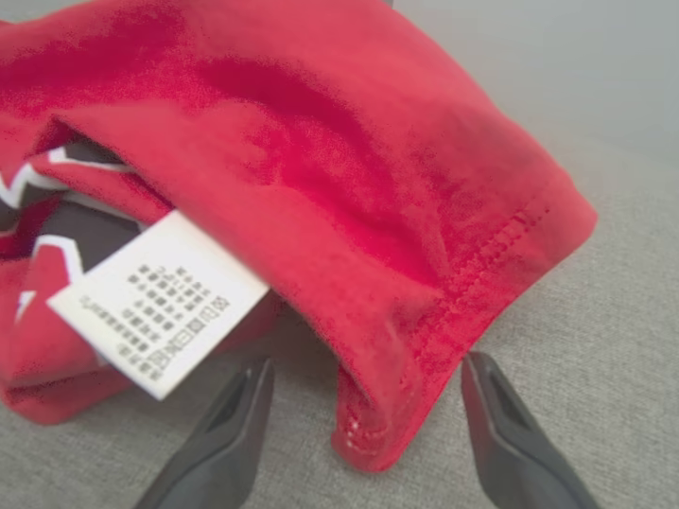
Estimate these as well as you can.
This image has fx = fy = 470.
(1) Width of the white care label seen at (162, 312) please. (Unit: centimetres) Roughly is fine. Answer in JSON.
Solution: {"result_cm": 3}
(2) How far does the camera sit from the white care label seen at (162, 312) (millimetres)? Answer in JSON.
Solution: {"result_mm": 86}
